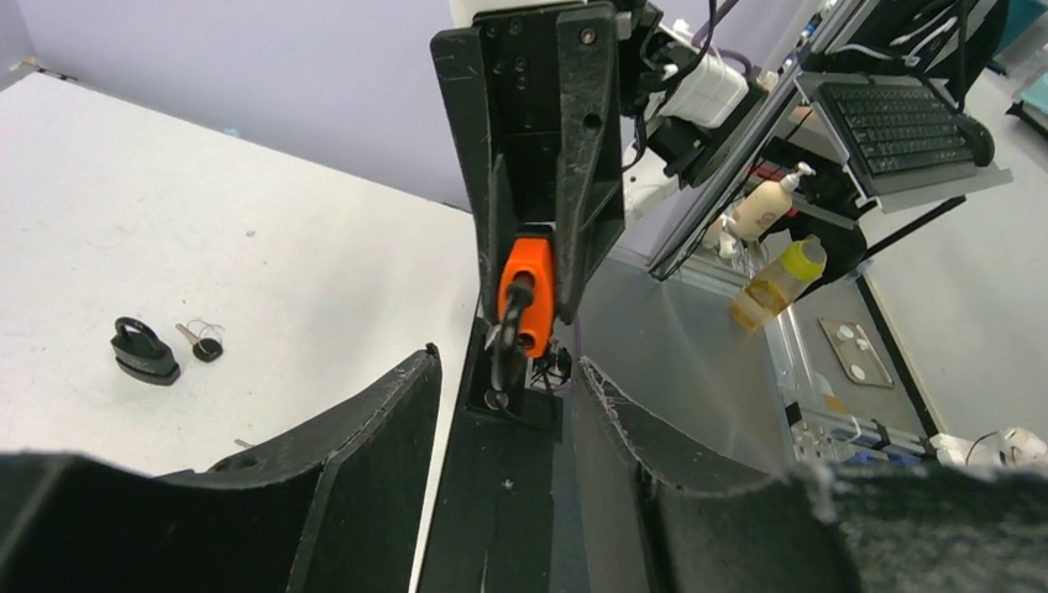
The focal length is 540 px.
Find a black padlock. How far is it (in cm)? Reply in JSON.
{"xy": [147, 363], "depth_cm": 52.5}
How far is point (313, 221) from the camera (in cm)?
75.6
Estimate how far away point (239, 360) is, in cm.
59.5
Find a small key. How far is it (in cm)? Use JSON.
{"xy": [205, 346], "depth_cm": 58.6}
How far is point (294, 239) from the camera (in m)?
0.727
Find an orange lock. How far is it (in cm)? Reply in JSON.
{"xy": [529, 264], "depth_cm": 20.1}
